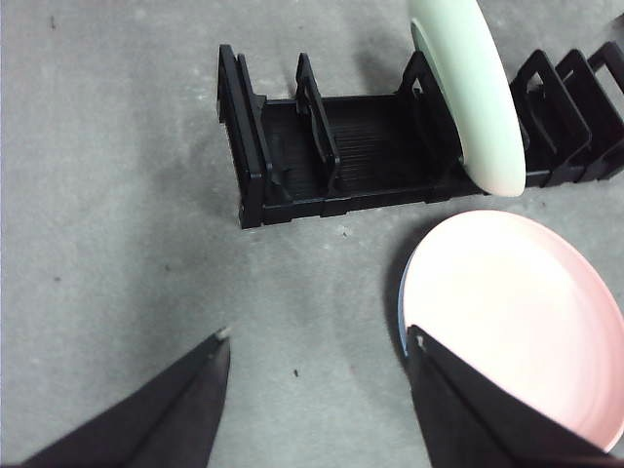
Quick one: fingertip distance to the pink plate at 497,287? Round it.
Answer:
12in.
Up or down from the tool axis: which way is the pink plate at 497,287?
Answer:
Down.
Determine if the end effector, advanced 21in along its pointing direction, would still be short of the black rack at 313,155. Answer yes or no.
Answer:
No.
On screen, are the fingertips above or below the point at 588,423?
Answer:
Above.
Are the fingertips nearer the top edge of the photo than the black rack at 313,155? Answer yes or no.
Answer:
No.
